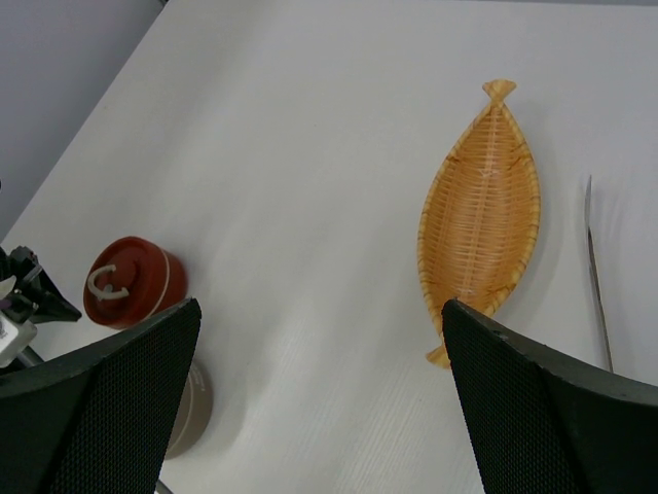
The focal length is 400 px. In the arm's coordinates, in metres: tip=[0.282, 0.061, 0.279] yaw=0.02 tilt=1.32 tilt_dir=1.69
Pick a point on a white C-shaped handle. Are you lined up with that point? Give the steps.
White C-shaped handle: at (104, 295)
Going straight down, the gripper lands at: (423, 384)
Gap right in the picture ≈ -0.352 m
Gap up in the picture ≈ 0.105 m
Picture right, in the arm's axes = (cos(yaw), sin(yaw)) = (cos(0.02), sin(0.02)) = (1.000, 0.020)
Picture up, in the arm's axes = (-sin(yaw), cos(yaw)) = (-0.020, 1.000)
Move = gap right · picture right + gap up · picture up = -0.352 · (1.000, 0.020) + 0.105 · (-0.020, 1.000) = (-0.354, 0.098) m
Target = tip + move = (0.282, 0.061) + (-0.354, 0.098) = (-0.072, 0.159) m
Length of the move = √((-0.354)² + 0.098²) = 0.367 m
Lined up (within 0.02 m)? 0.367 ≥ 0.02, so no
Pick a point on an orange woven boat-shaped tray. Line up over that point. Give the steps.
Orange woven boat-shaped tray: at (478, 231)
Going straight down, the gripper lands at: (423, 384)
Gap right in the picture ≈ 0.070 m
Gap up in the picture ≈ 0.144 m
Picture right, in the arm's axes = (cos(yaw), sin(yaw)) = (cos(0.02), sin(0.02)) = (1.000, 0.020)
Picture up, in the arm's axes = (-sin(yaw), cos(yaw)) = (-0.020, 1.000)
Move = gap right · picture right + gap up · picture up = 0.070 · (1.000, 0.020) + 0.144 · (-0.020, 1.000) = (0.067, 0.145) m
Target = tip + move = (0.282, 0.061) + (0.067, 0.145) = (0.349, 0.206) m
Length of the move = √(0.067² + 0.145²) = 0.160 m
Lined up to begin with (within 0.02 m)? 0.160 ≥ 0.02, so no
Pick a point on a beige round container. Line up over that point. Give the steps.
Beige round container: at (195, 409)
Going straight down, the gripper lands at: (423, 384)
Gap right in the picture ≈ -0.234 m
Gap up in the picture ≈ -0.019 m
Picture right, in the arm's axes = (cos(yaw), sin(yaw)) = (cos(0.02), sin(0.02)) = (1.000, 0.020)
Picture up, in the arm's axes = (-sin(yaw), cos(yaw)) = (-0.020, 1.000)
Move = gap right · picture right + gap up · picture up = -0.234 · (1.000, 0.020) + (-0.019) · (-0.020, 1.000) = (-0.234, -0.024) m
Target = tip + move = (0.282, 0.061) + (-0.234, -0.024) = (0.048, 0.037) m
Length of the move = √((-0.234)² + (-0.024)²) = 0.235 m
Lined up to begin with (within 0.02 m)? 0.235 ≥ 0.02, so no
